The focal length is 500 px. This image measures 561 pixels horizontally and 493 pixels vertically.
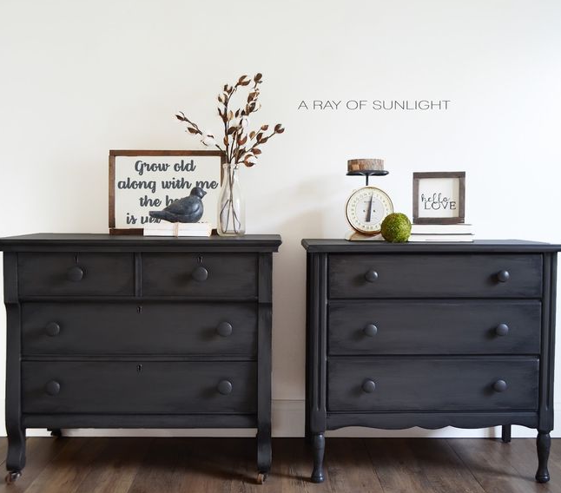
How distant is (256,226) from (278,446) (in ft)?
3.14

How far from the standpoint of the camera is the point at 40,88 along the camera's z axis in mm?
2185

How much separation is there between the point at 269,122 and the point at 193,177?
42 cm

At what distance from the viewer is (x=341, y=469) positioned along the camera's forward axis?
1.96 meters

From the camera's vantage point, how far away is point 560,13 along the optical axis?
2.20 meters

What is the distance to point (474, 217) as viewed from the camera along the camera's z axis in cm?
224

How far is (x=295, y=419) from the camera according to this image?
2.25m

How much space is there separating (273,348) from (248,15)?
1497mm

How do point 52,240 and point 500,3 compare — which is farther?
point 500,3

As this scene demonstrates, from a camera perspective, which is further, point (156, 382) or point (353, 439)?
point (353, 439)

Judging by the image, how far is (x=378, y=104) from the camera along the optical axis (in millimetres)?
2212

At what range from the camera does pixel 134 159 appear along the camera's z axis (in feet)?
7.03

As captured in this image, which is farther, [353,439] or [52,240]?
[353,439]

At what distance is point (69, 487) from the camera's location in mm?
1795

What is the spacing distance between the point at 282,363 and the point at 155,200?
92 centimetres

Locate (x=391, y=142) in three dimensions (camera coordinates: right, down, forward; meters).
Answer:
(0.50, -0.47, 2.22)

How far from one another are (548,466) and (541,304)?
69 centimetres

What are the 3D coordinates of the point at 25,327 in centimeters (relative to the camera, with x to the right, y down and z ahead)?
(-93, 29, 180)

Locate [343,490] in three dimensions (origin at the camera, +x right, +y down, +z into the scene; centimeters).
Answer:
(22, 87, 179)

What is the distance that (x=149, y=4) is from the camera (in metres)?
2.17

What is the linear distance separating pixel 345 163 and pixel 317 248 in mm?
614
